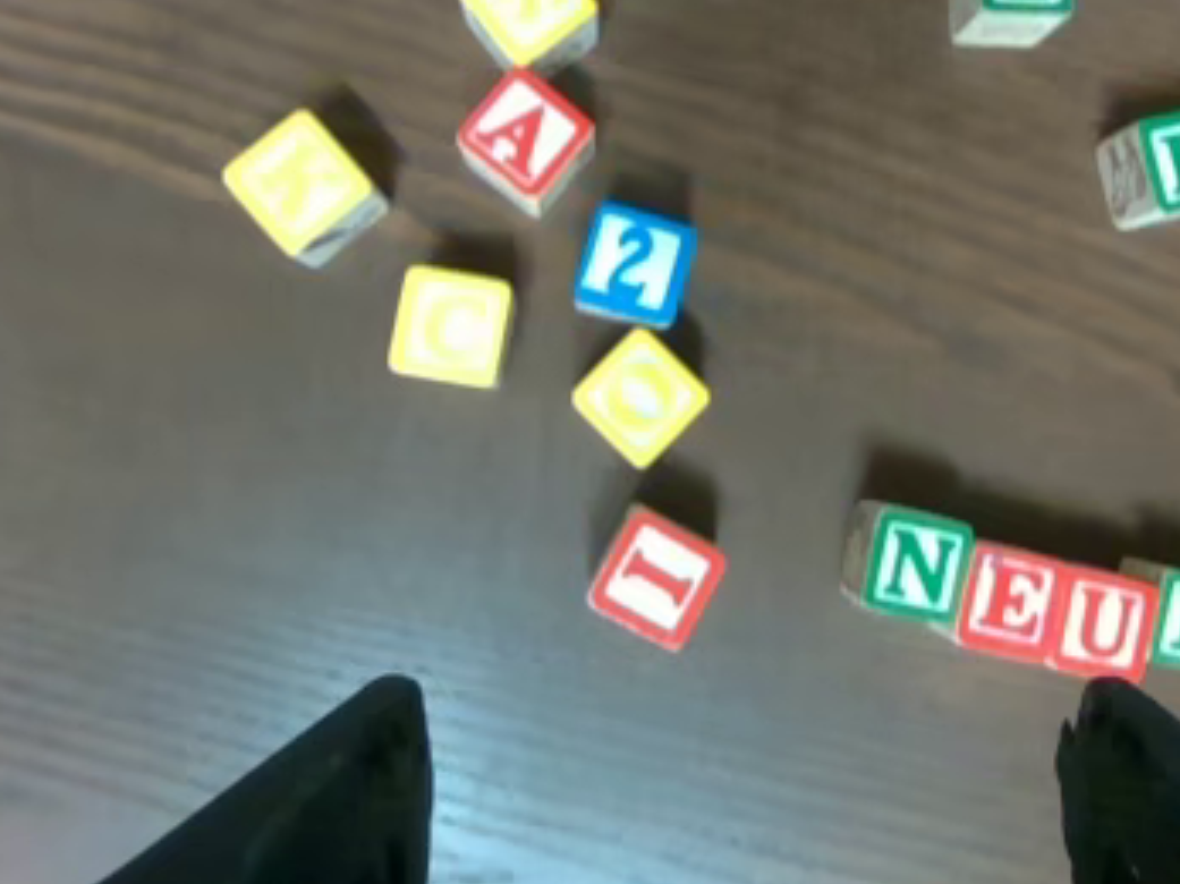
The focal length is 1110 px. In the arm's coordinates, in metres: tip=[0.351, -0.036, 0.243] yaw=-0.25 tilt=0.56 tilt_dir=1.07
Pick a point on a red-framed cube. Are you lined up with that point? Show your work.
Red-framed cube: pixel (658, 572)
Going straight down, the gripper lands at: (613, 535)
Error right in the picture ≈ 0.013 m
Error up in the picture ≈ -0.011 m
Picture right, in the arm's axes = (cos(yaw), sin(yaw)) = (cos(-0.25), sin(-0.25)) = (0.969, -0.247)
Picture up, in the arm's axes = (-sin(yaw), cos(yaw)) = (0.247, 0.969)
Move = error right · picture right + error up · picture up = 0.013 · (0.969, -0.247) + (-0.011) · (0.247, 0.969) = (0.010, -0.014) m
New position = tip + move = (0.351, -0.036) + (0.010, -0.014) = (0.361, -0.050) m
Distance to move = √(0.010² + (-0.014)²) = 0.017 m
Lined up (within 0.02 m)? 0.017 < 0.02, so yes
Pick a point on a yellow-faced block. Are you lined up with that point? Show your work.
Yellow-faced block: pixel (637, 399)
Going straight down, the gripper lands at: (613, 535)
Error right in the picture ≈ 0.006 m
Error up in the picture ≈ 0.039 m
Picture right, in the arm's axes = (cos(yaw), sin(yaw)) = (cos(-0.25), sin(-0.25)) = (0.969, -0.247)
Picture up, in the arm's axes = (-sin(yaw), cos(yaw)) = (0.247, 0.969)
Move = error right · picture right + error up · picture up = 0.006 · (0.969, -0.247) + 0.039 · (0.247, 0.969) = (0.015, 0.036) m
New position = tip + move = (0.351, -0.036) + (0.015, 0.036) = (0.366, 0.000) m
Distance to move = √(0.015² + 0.036²) = 0.039 m
Lined up (within 0.02 m)? 0.039 ≥ 0.02, so no
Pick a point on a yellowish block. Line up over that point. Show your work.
Yellowish block: pixel (532, 8)
Going straight down, the gripper lands at: (613, 535)
Error right in the picture ≈ -0.027 m
Error up in the picture ≈ 0.150 m
Picture right, in the arm's axes = (cos(yaw), sin(yaw)) = (cos(-0.25), sin(-0.25)) = (0.969, -0.247)
Picture up, in the arm's axes = (-sin(yaw), cos(yaw)) = (0.247, 0.969)
Move = error right · picture right + error up · picture up = -0.027 · (0.969, -0.247) + 0.150 · (0.247, 0.969) = (0.011, 0.152) m
New position = tip + move = (0.351, -0.036) + (0.011, 0.152) = (0.362, 0.116) m
Distance to move = √(0.011² + 0.152²) = 0.152 m
Lined up already (within 0.02 m)? 0.152 ≥ 0.02, so no
